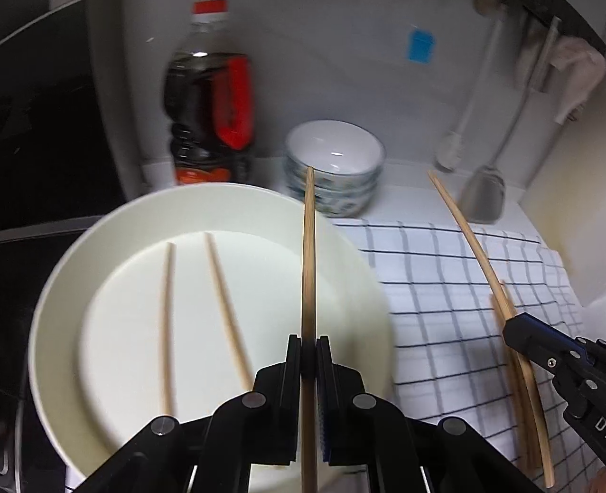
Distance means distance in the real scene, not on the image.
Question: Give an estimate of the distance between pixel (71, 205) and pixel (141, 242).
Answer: 161 mm

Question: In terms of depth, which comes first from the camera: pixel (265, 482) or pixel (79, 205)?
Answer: pixel (265, 482)

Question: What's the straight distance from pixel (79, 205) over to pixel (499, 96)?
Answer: 633 mm

